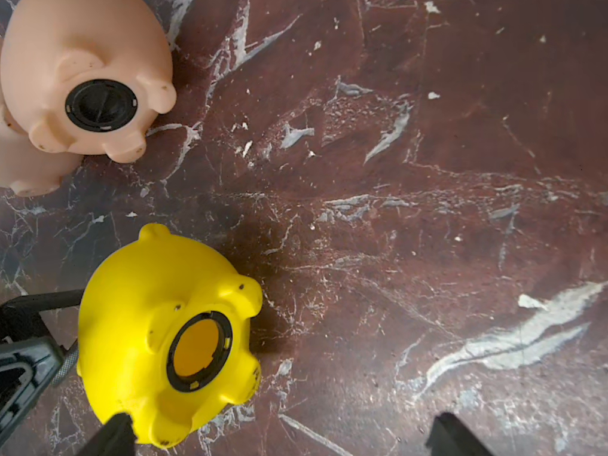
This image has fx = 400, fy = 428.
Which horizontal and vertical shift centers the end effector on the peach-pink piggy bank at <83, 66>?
left 113 mm, then up 51 mm
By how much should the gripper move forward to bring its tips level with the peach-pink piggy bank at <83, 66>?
175 mm
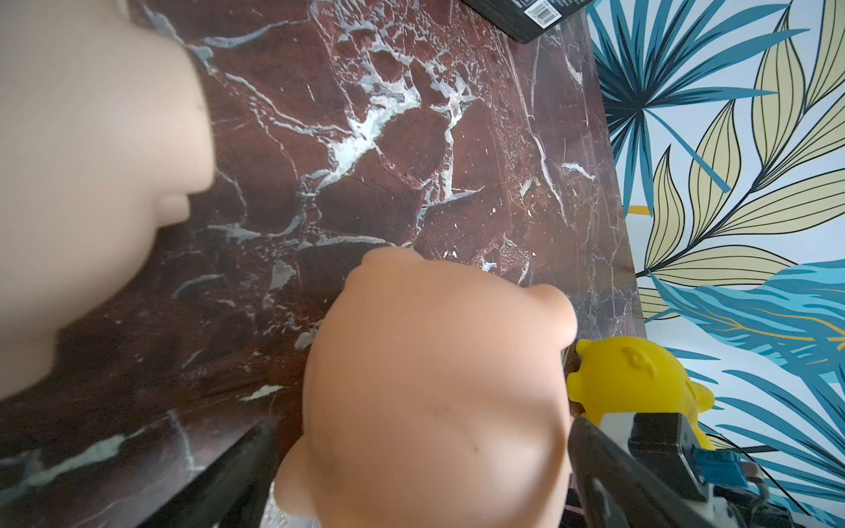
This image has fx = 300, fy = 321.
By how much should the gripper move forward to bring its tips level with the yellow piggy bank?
144 mm
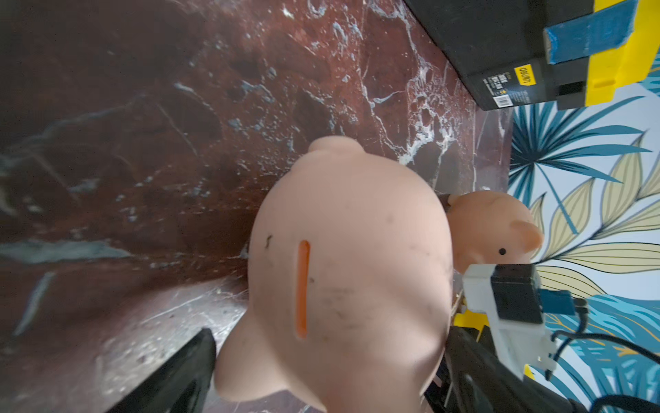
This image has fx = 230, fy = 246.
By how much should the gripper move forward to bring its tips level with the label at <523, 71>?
278 mm
